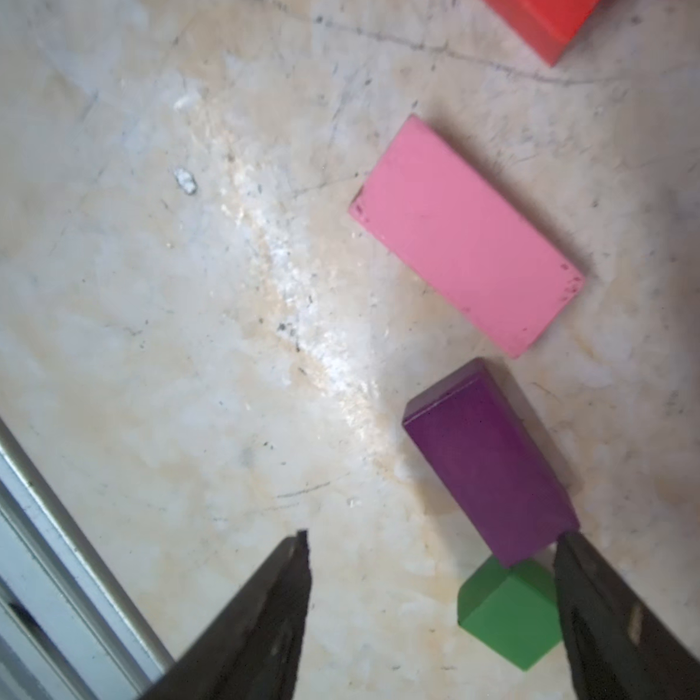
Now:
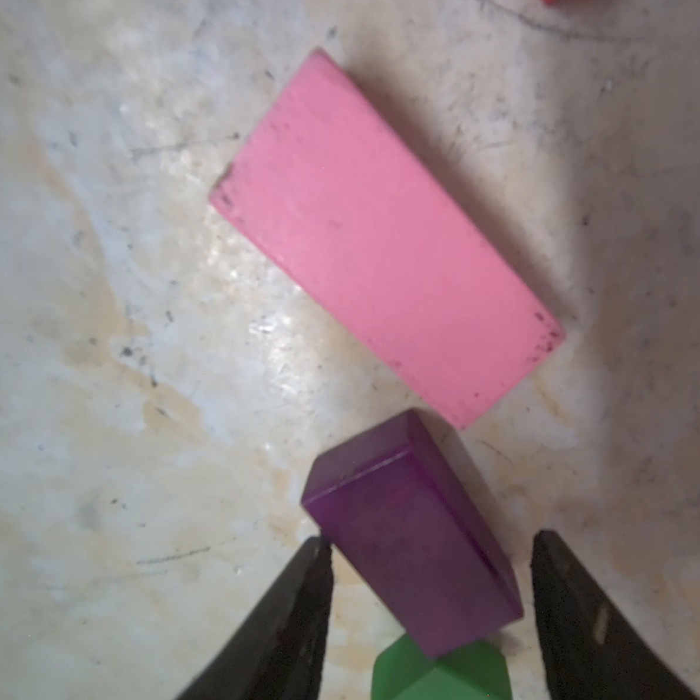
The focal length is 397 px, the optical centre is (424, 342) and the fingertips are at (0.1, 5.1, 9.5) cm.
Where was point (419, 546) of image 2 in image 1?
[489, 462]
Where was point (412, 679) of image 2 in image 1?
[490, 589]
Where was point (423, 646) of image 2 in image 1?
[499, 556]
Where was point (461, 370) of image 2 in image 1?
[511, 312]
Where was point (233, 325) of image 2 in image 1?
[352, 302]
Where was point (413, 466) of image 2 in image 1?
[481, 391]
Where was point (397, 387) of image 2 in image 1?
[466, 341]
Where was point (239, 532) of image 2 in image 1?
[352, 468]
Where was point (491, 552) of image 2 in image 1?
[549, 474]
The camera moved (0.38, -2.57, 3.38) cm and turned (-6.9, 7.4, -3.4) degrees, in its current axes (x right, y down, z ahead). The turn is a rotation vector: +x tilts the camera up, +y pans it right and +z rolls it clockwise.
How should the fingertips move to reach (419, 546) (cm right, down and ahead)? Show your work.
Same point in image 1: (489, 462)
Lens distortion: small
Corrected for the turn = (489, 462) rotated by (6.9, -7.4, 3.4) degrees = (431, 412)
Parallax in y = 412 - 546 = -134 px
Pixels from centre = 412 - 342 = 70 px
Depth = (focal length × move down - pixels from centre × move ahead) / parallax = (397 × (-2.57) - 70 × 3.38) / (-134) = (-1020.29 - 236.6) / (-134) = -1256.89 / (-134) = 9.4 cm
Right of the camera ≈ -0.1 cm
Down from the camera ≈ 4.5 cm
From the fingertips = (right, down, depth) - fingertips = (-0.1, 4.5, 9.4) - (0.1, 5.1, 9.5) = (-0.2, -0.6, -0.1) cm
Between the fingers? yes
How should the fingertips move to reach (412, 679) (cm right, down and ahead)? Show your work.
Same point in image 1: (490, 589)
Lens distortion: small
Corrected for the turn = (490, 589) rotated by (6.9, -7.4, 3.4) degrees = (423, 527)
Parallax in y = 527 - 679 = -152 px
Pixels from centre = 527 - 342 = 185 px
Depth = (focal length × move down - pixels from centre × move ahead) / parallax = (397 × (-2.57) - 185 × 3.38) / (-152) = (-1020.29 - 625.3) / (-152) = -1645.59 / (-152) = 10.8 cm
Right of the camera ≈ -0.3 cm
Down from the camera ≈ 8.6 cm
From the fingertips = (right, down, depth) - fingertips = (-0.3, 8.6, 10.8) - (0.1, 5.1, 9.5) = (-0.4, 3.5, 1.3) cm
Between the fingers? no
